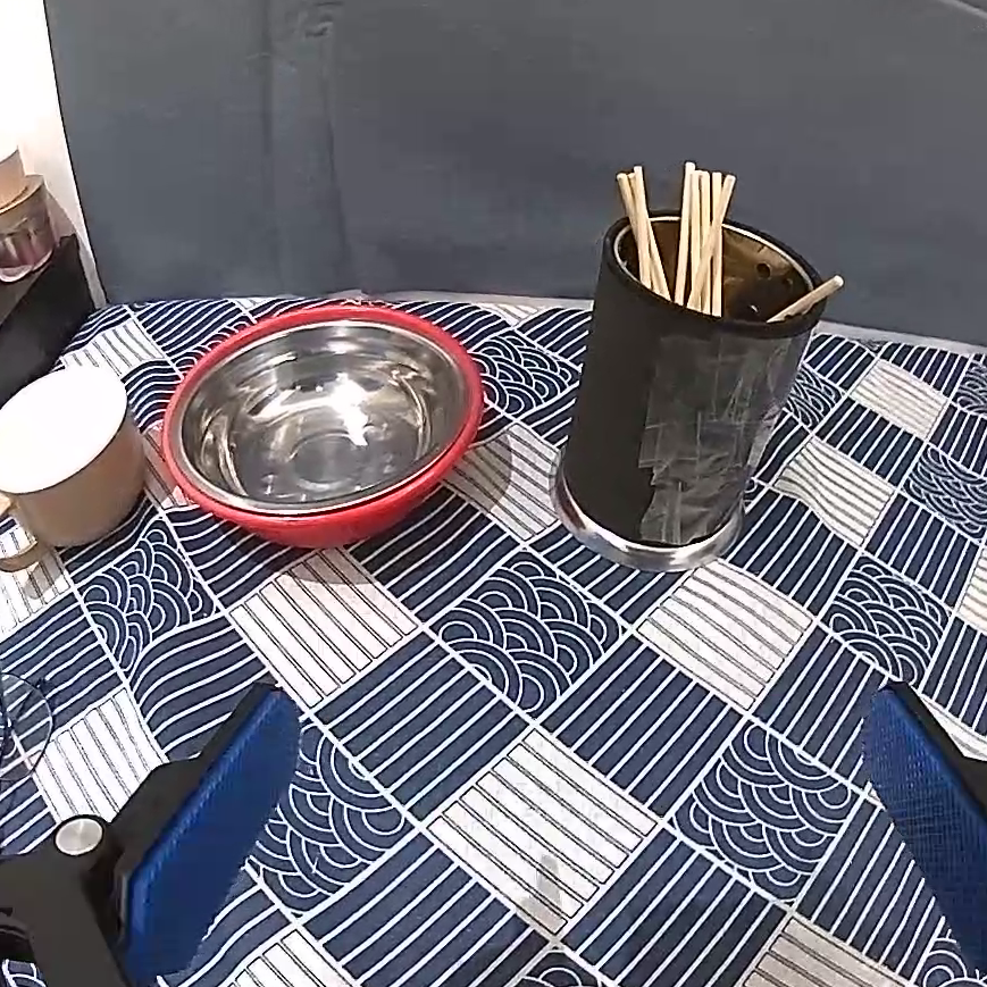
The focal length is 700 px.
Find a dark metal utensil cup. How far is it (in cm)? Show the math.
Position in the image: (677, 407)
Edge pixels: (582, 374), (778, 413)
Apparent size = sqrt((778 - 582)^2 + (413 - 374)^2) = 200 px
True size ≈ 9.6 cm
Depth = focal length * true size / apparent size = 700 * 9.6 / 200 = 33.6 cm
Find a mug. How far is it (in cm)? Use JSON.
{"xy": [58, 453], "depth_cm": 29.6}
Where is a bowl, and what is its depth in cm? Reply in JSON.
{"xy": [317, 423], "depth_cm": 39.9}
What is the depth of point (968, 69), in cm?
38.7
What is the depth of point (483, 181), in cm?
45.7
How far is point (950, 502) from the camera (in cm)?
45.9
